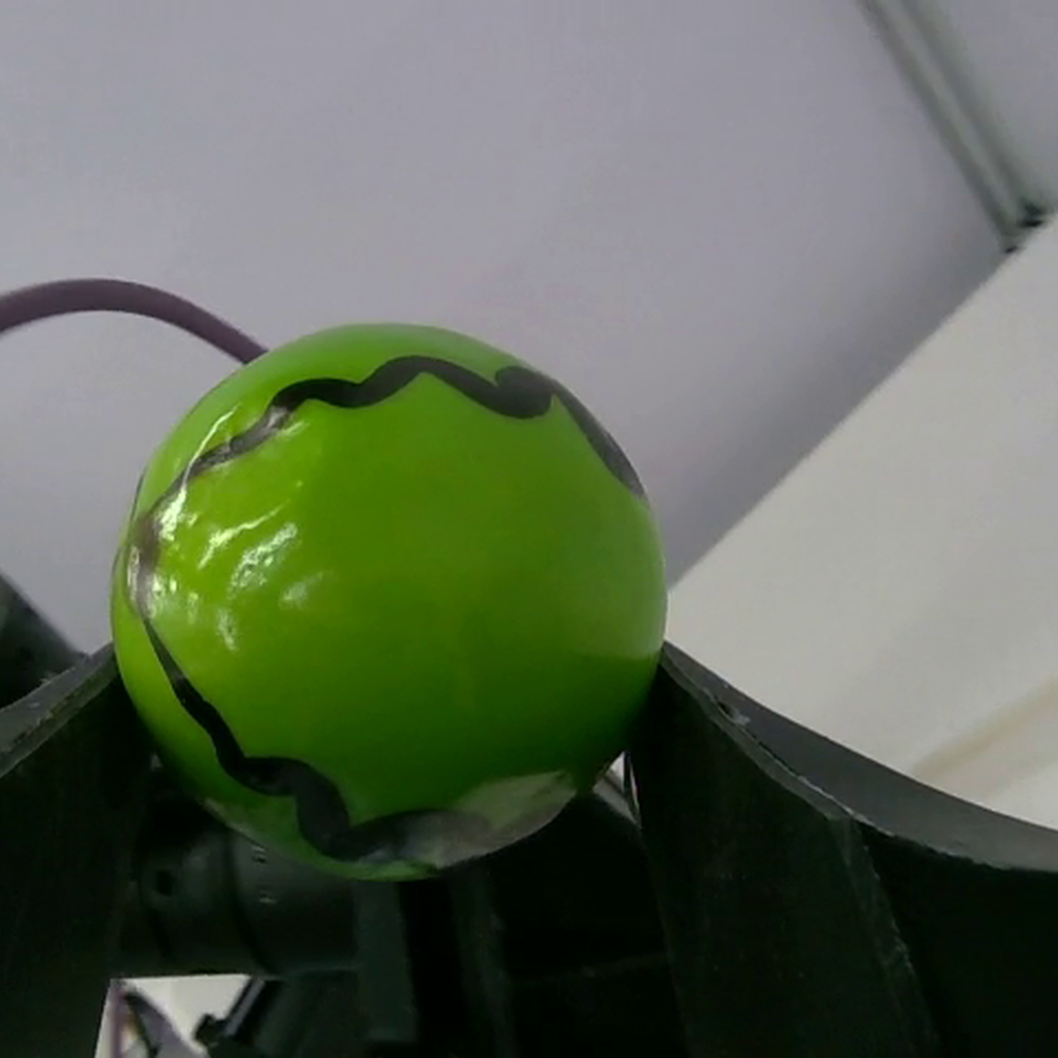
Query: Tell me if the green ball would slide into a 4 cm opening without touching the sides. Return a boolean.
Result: False
